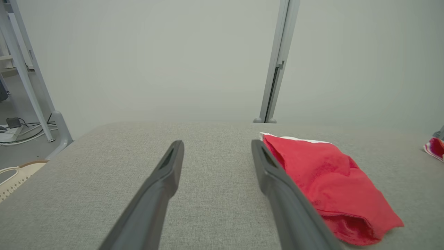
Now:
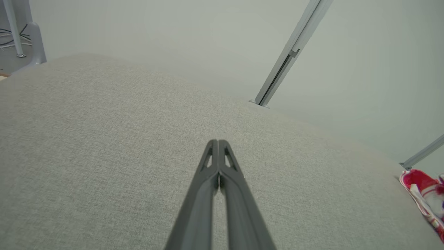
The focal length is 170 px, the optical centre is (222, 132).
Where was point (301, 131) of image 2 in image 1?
[308, 135]
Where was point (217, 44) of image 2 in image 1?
[209, 81]
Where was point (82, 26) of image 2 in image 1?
[95, 102]
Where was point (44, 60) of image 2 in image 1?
[70, 140]
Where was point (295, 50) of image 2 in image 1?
[280, 63]
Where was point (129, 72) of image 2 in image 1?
[138, 131]
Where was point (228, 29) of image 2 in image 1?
[214, 66]
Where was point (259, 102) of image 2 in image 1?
[265, 119]
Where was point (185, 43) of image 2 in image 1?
[181, 89]
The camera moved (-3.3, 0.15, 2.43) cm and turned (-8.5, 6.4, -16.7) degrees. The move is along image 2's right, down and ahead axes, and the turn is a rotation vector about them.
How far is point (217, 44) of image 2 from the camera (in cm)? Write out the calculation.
Same point in image 1: (209, 81)
Lens distortion: small
Corrected for the turn = (209, 81) rotated by (8.5, -6.4, 16.7) degrees = (209, 47)
Shift in x = 209 - 217 = -8 px, too small to triangulate
Depth by eye ≈ 67.4 cm
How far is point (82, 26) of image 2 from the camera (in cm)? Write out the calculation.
Same point in image 1: (95, 102)
Lens distortion: too large to triangulate
Depth by eye ≈ 64.7 cm
